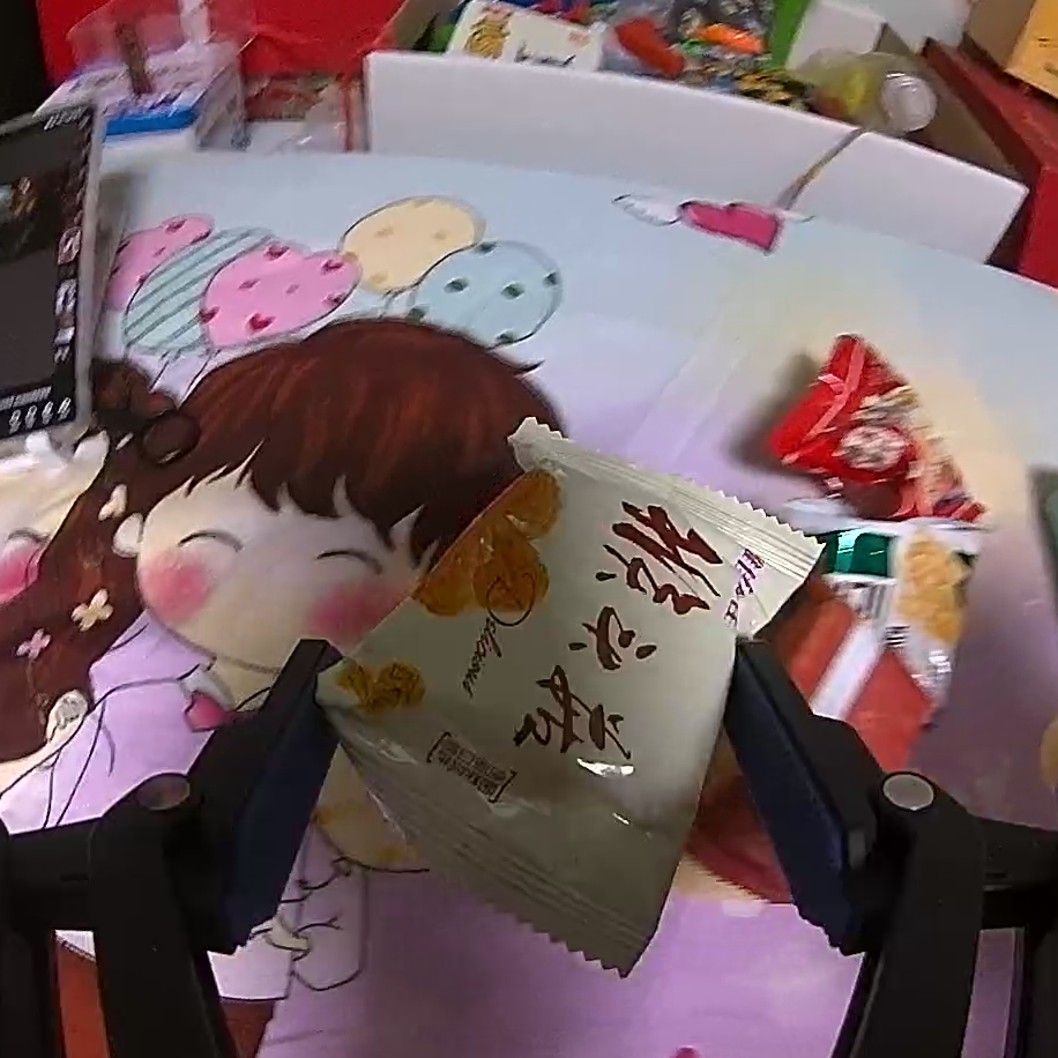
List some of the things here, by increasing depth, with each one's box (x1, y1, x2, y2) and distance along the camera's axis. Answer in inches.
red snack packet: [687, 581, 934, 903]; 5.1 in
red candy wrapper: [768, 335, 984, 522]; 8.1 in

